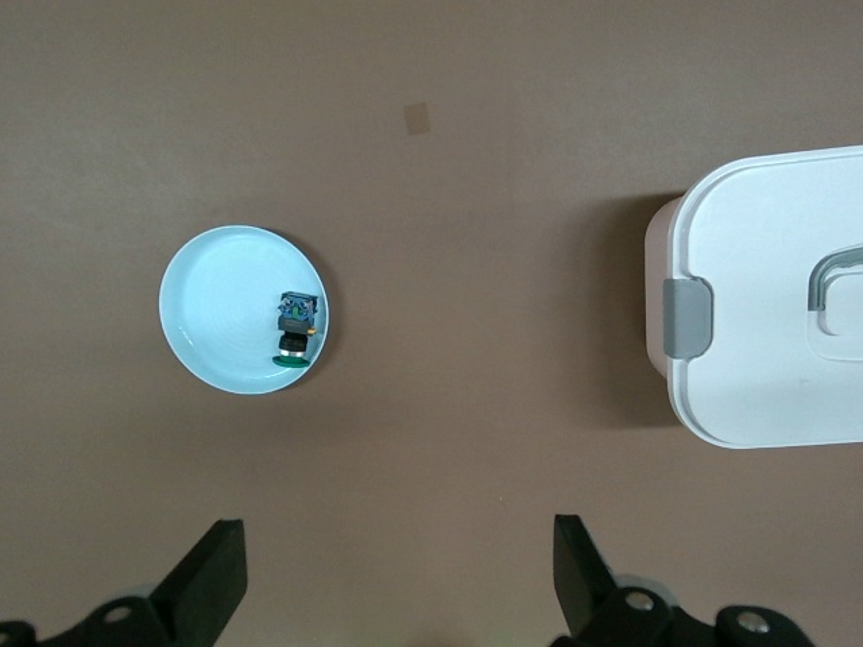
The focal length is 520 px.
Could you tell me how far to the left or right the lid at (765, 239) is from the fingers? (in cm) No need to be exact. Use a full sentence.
The lateral shift required before the jaws line up with the lid at (765, 239) is 26 cm right.
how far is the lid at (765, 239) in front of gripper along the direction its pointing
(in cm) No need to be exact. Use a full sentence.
The approach depth from the fingertips to the lid at (765, 239) is about 25 cm.
